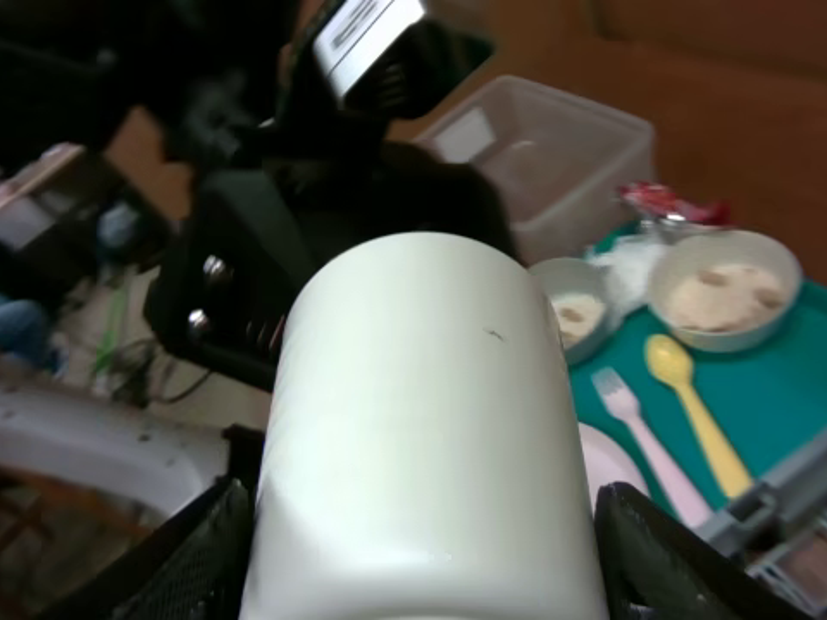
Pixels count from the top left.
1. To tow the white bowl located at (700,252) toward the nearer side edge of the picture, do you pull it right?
yes
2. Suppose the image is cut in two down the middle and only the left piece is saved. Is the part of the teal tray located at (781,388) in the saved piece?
no
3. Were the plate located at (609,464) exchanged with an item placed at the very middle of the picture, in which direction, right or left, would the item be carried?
right
